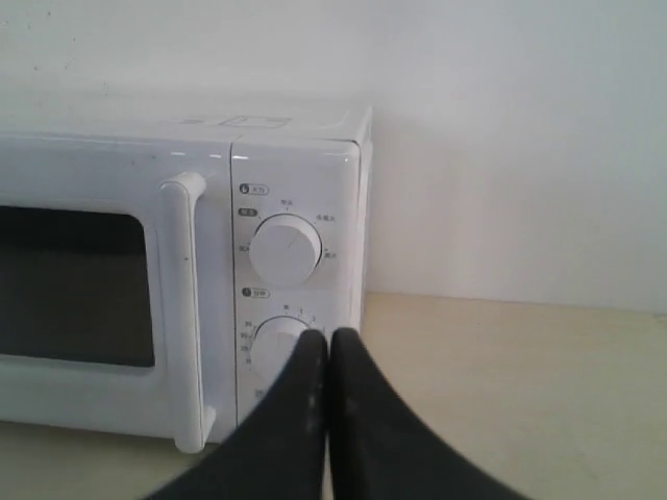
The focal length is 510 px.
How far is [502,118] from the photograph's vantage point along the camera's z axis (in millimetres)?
610

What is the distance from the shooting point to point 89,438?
1.407ft

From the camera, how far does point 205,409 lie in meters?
0.379

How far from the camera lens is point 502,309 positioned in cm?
67.1

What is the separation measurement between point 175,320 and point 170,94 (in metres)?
0.386

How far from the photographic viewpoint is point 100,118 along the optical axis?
0.407 m

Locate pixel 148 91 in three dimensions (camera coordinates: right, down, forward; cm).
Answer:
(-23.2, -17.4, 65.4)

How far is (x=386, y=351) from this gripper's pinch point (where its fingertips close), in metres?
0.462

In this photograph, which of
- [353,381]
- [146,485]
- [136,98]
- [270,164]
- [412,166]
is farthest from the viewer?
[412,166]

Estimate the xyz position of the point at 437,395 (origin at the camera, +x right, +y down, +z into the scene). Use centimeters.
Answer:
(10.1, 16.0, 49.5)

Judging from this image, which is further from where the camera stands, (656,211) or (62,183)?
(656,211)

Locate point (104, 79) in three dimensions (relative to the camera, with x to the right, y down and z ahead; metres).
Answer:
(-0.288, -0.189, 0.657)

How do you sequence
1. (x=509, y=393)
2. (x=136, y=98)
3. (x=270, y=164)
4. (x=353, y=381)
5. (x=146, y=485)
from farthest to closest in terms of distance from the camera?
(x=136, y=98)
(x=509, y=393)
(x=146, y=485)
(x=270, y=164)
(x=353, y=381)

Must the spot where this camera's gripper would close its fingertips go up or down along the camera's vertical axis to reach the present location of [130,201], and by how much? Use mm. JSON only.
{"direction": "up", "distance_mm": 50}

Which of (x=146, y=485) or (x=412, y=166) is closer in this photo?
(x=146, y=485)

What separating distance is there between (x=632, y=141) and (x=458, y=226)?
8.61 inches

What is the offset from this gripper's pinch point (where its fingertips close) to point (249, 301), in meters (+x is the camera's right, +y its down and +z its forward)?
(-0.056, 0.019, 0.235)

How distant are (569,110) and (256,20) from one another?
37.9 centimetres

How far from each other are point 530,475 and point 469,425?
0.066 m

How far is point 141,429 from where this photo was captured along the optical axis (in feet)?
1.293

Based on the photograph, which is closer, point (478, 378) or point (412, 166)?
point (478, 378)

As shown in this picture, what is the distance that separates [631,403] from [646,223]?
0.801ft

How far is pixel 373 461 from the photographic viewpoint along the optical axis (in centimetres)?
6.7

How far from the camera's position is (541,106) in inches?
23.63

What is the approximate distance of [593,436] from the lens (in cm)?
44.4

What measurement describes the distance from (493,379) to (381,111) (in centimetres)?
32.9

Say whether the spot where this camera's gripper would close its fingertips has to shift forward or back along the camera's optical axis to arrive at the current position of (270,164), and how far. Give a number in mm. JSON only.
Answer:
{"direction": "forward", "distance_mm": 204}
